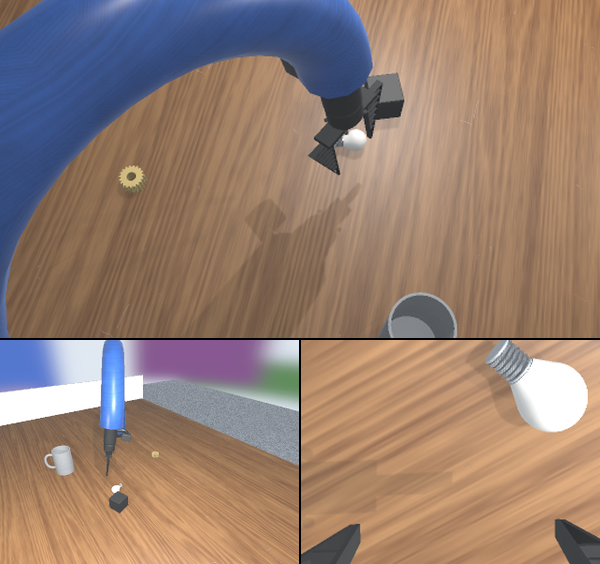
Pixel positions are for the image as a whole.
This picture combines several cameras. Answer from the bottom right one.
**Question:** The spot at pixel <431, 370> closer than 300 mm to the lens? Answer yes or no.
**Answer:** Yes.

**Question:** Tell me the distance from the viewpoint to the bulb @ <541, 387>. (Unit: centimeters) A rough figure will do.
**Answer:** About 17 cm.

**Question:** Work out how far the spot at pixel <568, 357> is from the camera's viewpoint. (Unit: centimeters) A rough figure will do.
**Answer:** About 20 cm.

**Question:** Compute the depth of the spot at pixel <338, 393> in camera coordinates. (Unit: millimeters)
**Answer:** About 197 mm.

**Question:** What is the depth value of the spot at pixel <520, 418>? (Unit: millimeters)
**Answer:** About 206 mm.

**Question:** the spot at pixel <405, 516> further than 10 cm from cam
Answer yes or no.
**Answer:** Yes.

